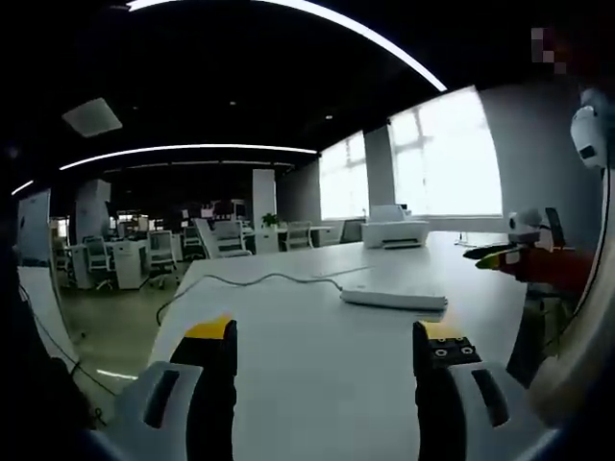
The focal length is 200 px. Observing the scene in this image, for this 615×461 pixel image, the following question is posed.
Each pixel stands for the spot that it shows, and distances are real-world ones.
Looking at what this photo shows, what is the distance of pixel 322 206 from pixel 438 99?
3.644 meters

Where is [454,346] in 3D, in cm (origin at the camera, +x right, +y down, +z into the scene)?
(6.6, 5.7, 7.1)

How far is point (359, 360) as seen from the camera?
0.231 meters

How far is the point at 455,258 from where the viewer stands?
726 millimetres

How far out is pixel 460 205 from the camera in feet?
7.390

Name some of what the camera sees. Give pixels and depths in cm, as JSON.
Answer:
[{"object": "table", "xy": [317, 375], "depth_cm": 20.6}, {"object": "white printer", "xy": [394, 230], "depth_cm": 117.5}]

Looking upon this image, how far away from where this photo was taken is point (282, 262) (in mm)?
905

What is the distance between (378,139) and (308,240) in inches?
88.16

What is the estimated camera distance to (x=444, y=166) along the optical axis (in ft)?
7.819

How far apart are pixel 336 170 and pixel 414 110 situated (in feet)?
7.449

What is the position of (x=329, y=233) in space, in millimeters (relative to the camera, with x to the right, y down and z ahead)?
(158, 73, 3887)

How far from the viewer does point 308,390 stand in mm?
177

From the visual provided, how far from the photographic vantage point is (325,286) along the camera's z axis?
563 mm

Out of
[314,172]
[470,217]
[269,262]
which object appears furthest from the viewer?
[314,172]

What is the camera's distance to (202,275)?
2.160 ft

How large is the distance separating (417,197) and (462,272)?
2.591 metres

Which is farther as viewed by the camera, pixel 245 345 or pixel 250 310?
pixel 250 310

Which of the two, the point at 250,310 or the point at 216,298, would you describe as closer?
the point at 250,310
